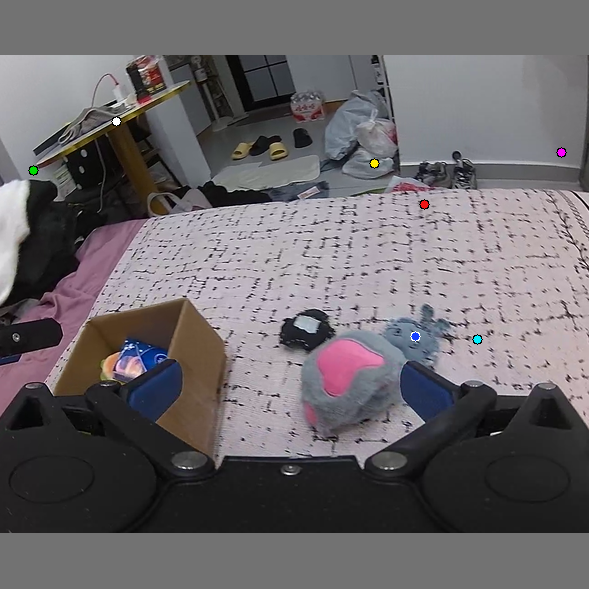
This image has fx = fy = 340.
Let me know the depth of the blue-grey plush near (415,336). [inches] Roughly 12.8 in
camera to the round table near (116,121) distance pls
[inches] Roughly 27.1 in
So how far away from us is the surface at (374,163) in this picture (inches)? Roughly 56.3 in
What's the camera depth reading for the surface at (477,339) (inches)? Roughly 12.5 in
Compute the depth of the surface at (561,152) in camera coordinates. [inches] Roughly 41.9 in
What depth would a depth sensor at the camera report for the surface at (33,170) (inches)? Roughly 48.3 in
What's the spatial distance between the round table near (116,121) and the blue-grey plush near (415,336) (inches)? Roughly 32.3 in
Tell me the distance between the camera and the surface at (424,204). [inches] Roughly 19.5 in
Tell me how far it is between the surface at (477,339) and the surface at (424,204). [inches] Roughly 10.2 in
